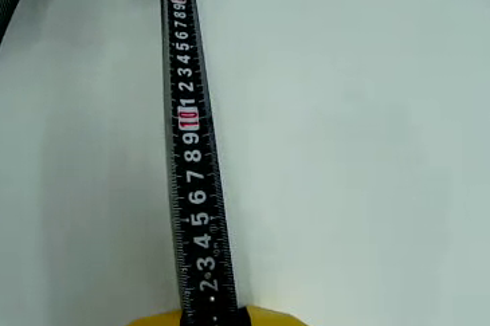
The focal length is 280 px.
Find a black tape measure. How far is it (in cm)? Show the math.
Position in the image: (202, 240)
Edges: (168, 158), (215, 152)
Span in the image = √((215 − 168)² + (158 − 152)²) = 47 px
Physical span ≈ 2.1 cm
Distance from the camera = focal length × physical span ÷ span in the image = 280 × 2.1 ÷ 47 = 12.5 cm
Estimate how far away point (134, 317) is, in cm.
12.8
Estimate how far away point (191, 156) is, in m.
0.129
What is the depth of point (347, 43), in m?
0.159
